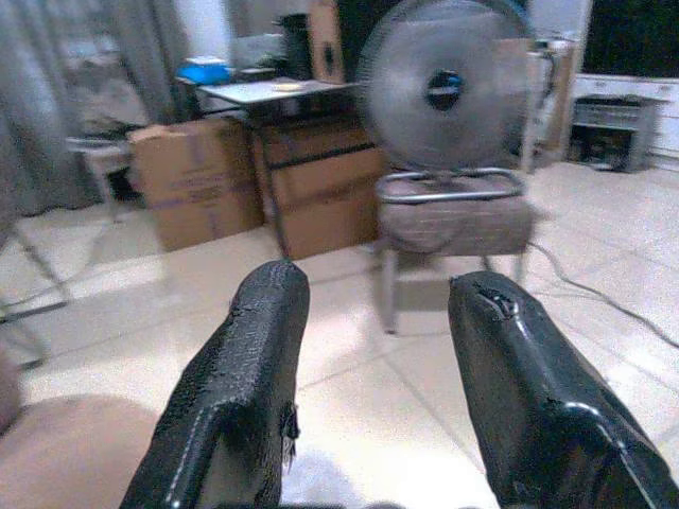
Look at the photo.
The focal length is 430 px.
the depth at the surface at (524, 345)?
6.8 cm or so.
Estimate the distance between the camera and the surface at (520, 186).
Approximately 113.8 cm.
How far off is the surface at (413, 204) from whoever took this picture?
It's about 113.4 cm away.
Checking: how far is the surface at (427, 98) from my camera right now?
I'd estimate 106.0 cm.
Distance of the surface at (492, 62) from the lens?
The depth is 105.2 cm.
